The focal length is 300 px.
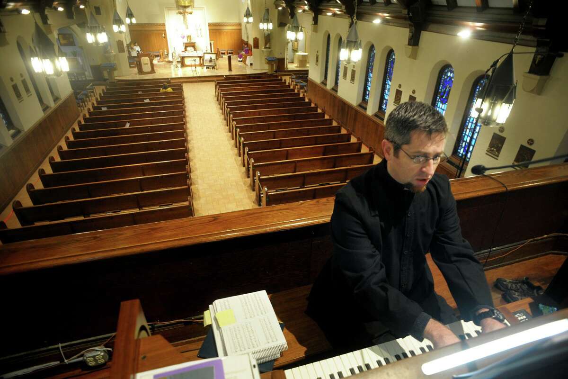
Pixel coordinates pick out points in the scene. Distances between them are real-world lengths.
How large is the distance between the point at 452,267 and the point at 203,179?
6002mm

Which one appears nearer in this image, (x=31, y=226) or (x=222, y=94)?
(x=31, y=226)

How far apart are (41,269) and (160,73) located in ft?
58.2

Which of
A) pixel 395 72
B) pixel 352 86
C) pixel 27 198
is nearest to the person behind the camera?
pixel 27 198

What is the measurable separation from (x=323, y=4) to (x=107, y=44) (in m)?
10.8

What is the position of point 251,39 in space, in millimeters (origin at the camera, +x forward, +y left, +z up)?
(18828, 2038, 9447)

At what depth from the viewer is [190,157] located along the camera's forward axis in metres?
7.89

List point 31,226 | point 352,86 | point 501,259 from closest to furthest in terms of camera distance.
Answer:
point 501,259 < point 31,226 < point 352,86

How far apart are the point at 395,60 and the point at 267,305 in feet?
26.7

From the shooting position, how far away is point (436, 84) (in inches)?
275

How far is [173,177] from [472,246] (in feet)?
15.2

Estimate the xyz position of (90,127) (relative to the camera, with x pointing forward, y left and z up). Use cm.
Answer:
(783, 506, 162)

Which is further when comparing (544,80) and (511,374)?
(544,80)

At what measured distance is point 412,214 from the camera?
155cm

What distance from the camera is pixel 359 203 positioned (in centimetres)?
143

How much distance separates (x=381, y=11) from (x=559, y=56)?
5109 mm

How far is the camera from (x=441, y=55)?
21.0ft

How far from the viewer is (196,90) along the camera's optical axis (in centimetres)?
1495

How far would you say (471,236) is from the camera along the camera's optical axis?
250 centimetres

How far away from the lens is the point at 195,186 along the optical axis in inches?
260

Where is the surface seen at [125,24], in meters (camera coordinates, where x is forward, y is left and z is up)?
(17.27, 9.13, 9.51)

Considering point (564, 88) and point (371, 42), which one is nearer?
point (564, 88)

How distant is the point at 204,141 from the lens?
910cm
